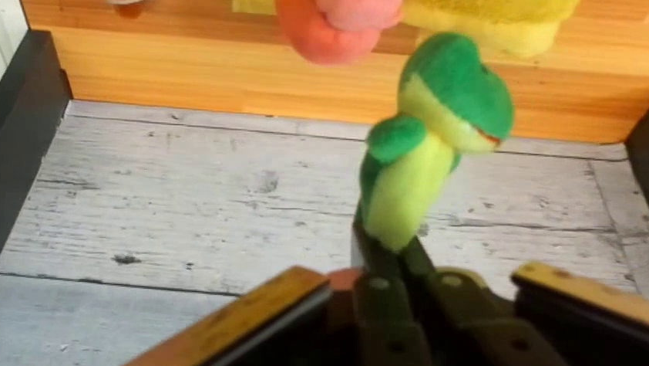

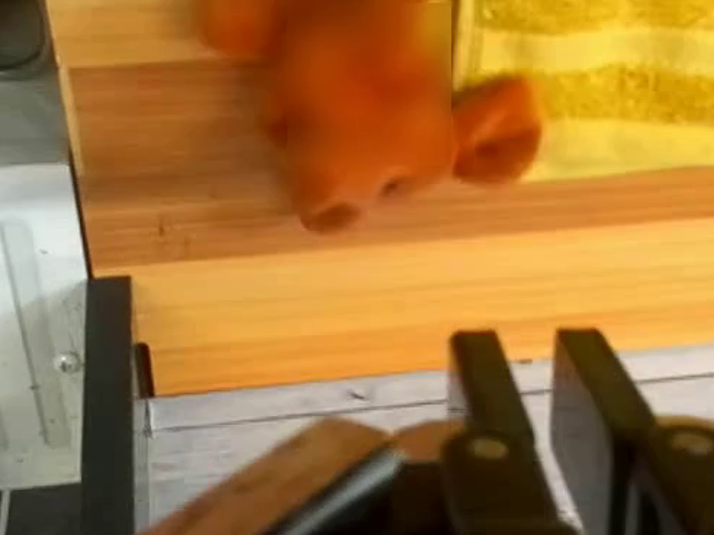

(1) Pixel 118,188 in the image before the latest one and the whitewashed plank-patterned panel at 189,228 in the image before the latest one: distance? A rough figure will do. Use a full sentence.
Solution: The whitewashed plank-patterned panel at 189,228 in the image before the latest one lies at a distance from pixel 118,188 in the image before the latest one of about 5 centimetres.
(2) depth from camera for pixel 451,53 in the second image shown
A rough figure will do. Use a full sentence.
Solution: Along the camera's viewing axis, pixel 451,53 in the second image shown is 25 centimetres out.
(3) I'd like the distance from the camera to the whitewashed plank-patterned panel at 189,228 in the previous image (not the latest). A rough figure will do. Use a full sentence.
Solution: The scene depth at the whitewashed plank-patterned panel at 189,228 in the previous image (not the latest) is 28 centimetres.
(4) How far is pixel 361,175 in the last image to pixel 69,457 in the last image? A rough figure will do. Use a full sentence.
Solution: As the crow flies, pixel 361,175 in the last image to pixel 69,457 in the last image is 15 centimetres.
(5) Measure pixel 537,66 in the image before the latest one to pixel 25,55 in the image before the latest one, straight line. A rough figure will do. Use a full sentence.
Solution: Between pixel 537,66 in the image before the latest one and pixel 25,55 in the image before the latest one, the distance is 27 centimetres.
